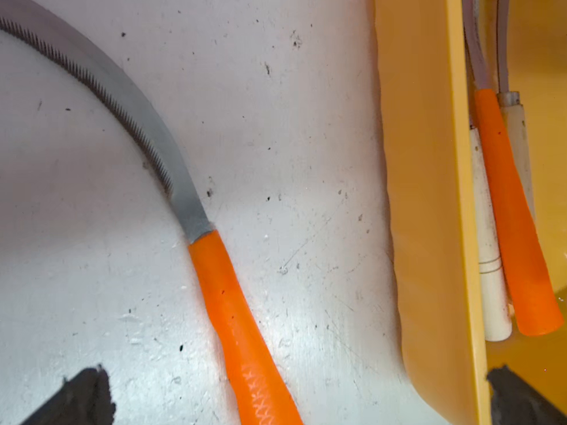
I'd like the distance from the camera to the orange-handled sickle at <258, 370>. The camera is 7.1 in from the orange-handled sickle at <258, 370>.
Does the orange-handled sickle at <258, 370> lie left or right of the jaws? The orange-handled sickle at <258, 370>? left.
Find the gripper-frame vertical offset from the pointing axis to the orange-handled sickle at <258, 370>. The gripper's vertical error to the orange-handled sickle at <258, 370>, expressed in its own frame, is 2.7 in down.
